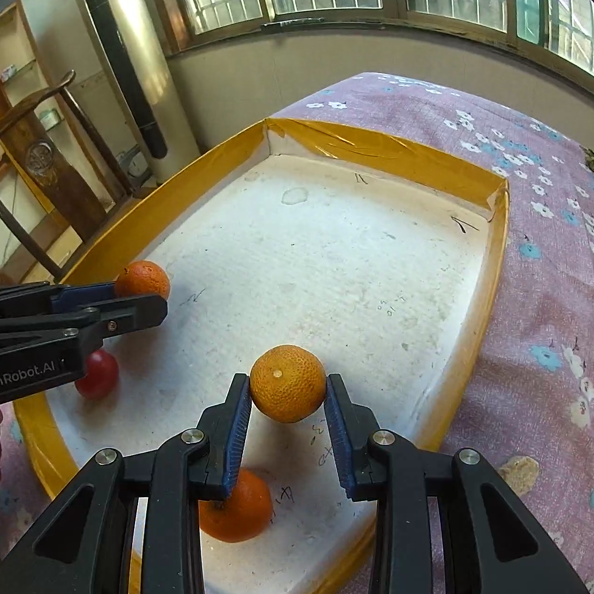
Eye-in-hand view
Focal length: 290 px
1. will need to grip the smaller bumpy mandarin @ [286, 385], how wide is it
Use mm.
29 mm
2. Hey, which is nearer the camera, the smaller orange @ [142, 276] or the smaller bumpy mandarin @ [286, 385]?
The smaller bumpy mandarin
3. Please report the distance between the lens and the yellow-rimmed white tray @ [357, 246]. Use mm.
183 mm
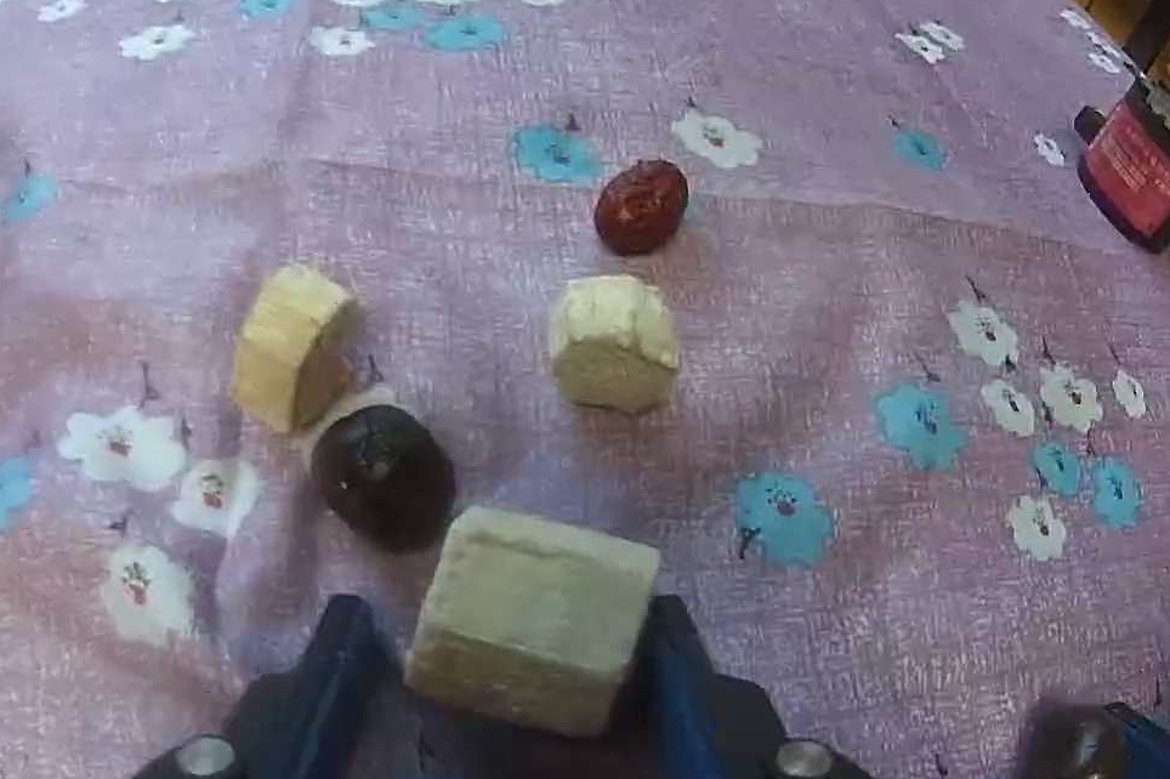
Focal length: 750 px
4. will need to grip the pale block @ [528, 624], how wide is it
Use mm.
30 mm
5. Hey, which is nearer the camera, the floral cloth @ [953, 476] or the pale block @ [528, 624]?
The pale block
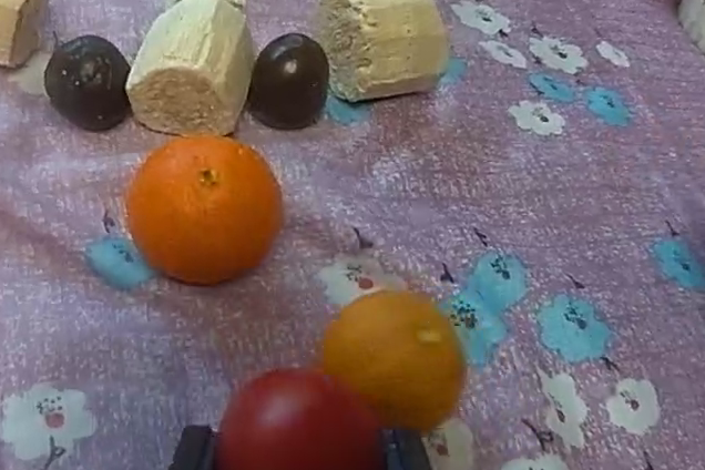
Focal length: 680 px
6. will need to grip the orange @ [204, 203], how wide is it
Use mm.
34 mm
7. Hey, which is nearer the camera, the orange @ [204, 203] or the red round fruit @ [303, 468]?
The red round fruit
